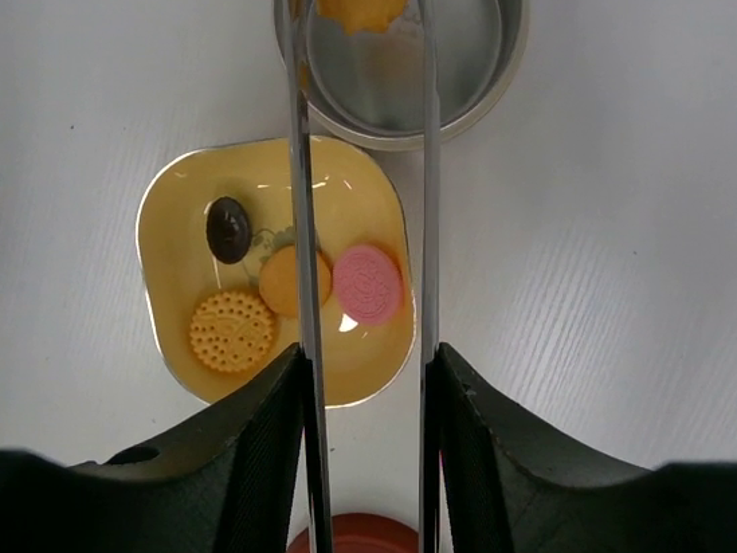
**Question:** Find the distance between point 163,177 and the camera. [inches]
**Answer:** 10.6 inches.

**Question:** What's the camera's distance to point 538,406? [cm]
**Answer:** It's about 30.5 centimeters away.

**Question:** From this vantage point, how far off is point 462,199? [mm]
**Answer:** 290 millimeters or so.

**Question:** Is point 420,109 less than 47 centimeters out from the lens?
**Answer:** yes

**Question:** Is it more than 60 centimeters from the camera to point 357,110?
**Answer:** no

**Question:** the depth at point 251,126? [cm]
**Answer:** Close to 29.7 centimeters.

